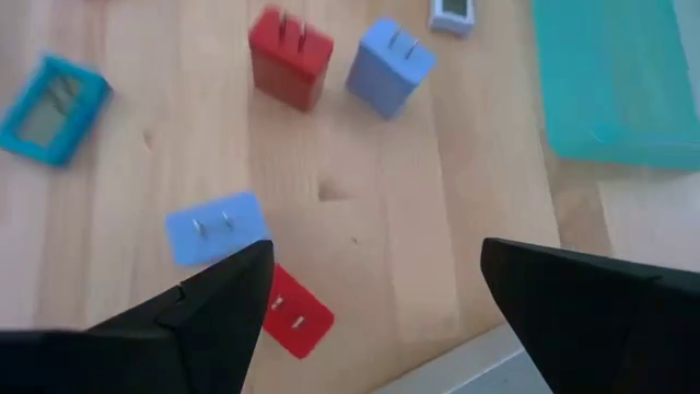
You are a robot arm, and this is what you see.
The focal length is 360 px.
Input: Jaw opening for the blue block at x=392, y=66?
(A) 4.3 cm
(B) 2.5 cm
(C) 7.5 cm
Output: (A)
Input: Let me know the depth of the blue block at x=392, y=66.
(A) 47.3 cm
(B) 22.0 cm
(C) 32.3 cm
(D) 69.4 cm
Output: (B)
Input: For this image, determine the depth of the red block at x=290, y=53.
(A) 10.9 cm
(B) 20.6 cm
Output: (B)
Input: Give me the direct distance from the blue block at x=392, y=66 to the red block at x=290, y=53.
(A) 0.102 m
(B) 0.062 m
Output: (B)
